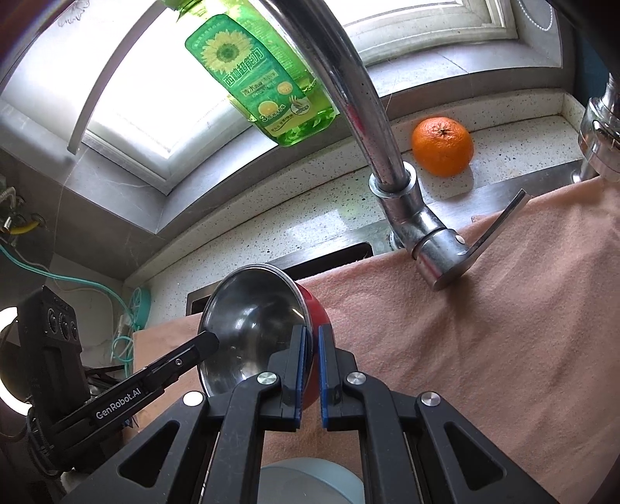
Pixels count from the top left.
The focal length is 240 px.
does the camera sit more than 90 centimetres from the surface at (195, 269)
Write 1 for yes and 0 for no. 0
closest to cam between the surface at (142, 298) and the surface at (353, 242)? the surface at (353, 242)
Roughly how far is the surface at (424, 180) from the surface at (353, 242) in the actual scene? Round it. 12 centimetres
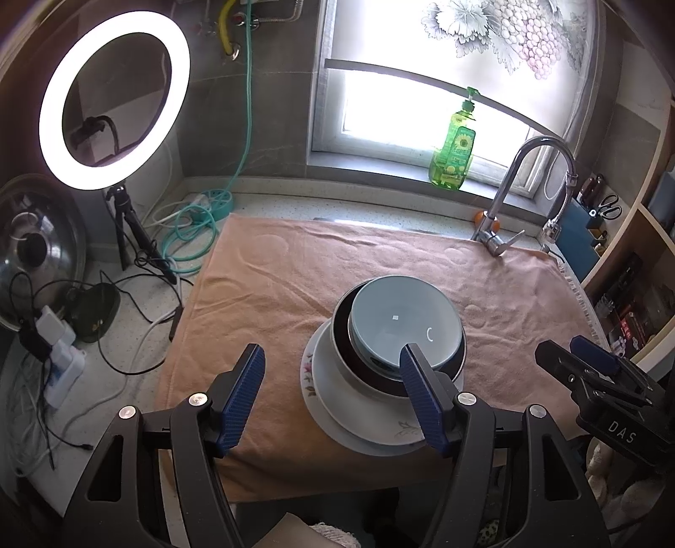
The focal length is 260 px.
does the camera sit more than 20 centimetres from the white dish located at (338, 380)
Write 1 for yes and 0 for no. 1
closest to cam between the dark-lined bowl located at (342, 337) and the tan towel located at (295, 274)? the dark-lined bowl
Roughly how far is the white dish located at (338, 380) from the dark-lined bowl located at (342, 337) in the actual scene? Round it. 6 centimetres
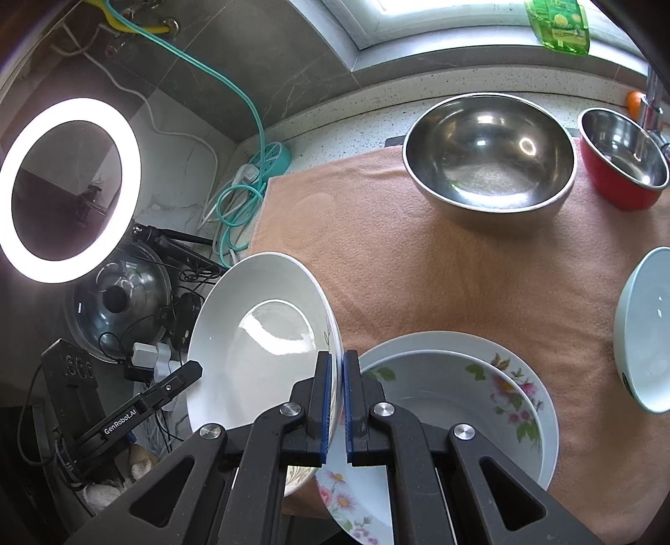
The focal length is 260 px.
does the camera sit more than 80 centimetres from the pot lid located at (119, 302)
Write 1 for yes and 0 for no. 0
closest to cam between the surface at (269, 168) and the large steel bowl located at (488, 162)? the large steel bowl located at (488, 162)
Roughly how far is the surface at (541, 293) from the towel located at (419, 260) in the actual scene? Round it. 12 centimetres
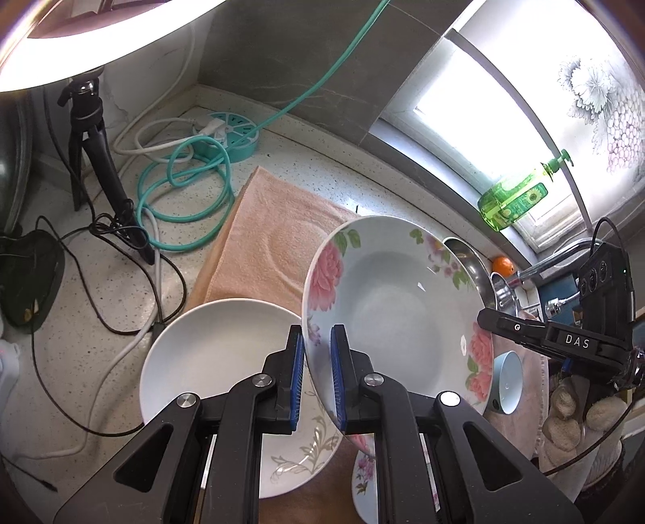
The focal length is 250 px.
does the camera sit more than 10 centimetres from the plain white plate located at (214, 350)
Write 1 for yes and 0 for no. 1
closest to cam between the surface at (413, 138) and the rose plate located at (387, 306)? the rose plate located at (387, 306)
Roughly how far is the surface at (114, 254) from the peach towel located at (265, 237) in the actual scene? Round it. 19 centimetres
